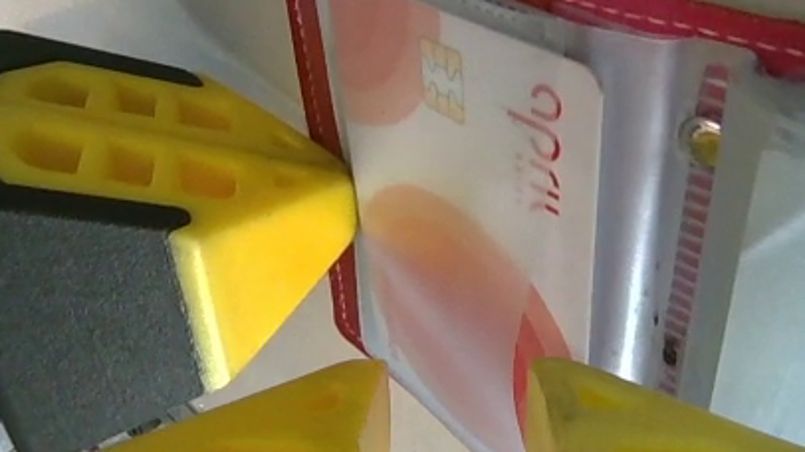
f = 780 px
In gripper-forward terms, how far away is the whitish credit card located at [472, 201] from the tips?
3.1 centimeters
